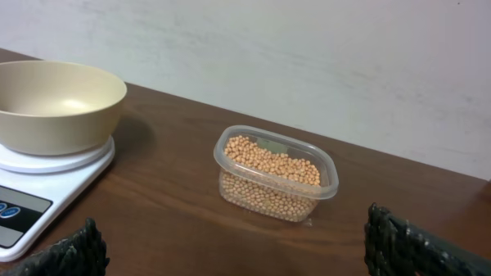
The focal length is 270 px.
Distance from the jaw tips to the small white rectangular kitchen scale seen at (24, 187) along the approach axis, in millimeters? 161 mm
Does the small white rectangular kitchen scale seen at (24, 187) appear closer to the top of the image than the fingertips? yes
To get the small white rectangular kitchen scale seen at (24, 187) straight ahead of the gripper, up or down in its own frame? down
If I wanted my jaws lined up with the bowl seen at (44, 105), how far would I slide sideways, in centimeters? 25.8 cm to the left
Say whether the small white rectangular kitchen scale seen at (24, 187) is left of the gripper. yes
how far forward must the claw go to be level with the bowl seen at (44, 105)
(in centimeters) 28.7 cm
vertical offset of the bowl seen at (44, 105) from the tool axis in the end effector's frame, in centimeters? 3.0 cm down
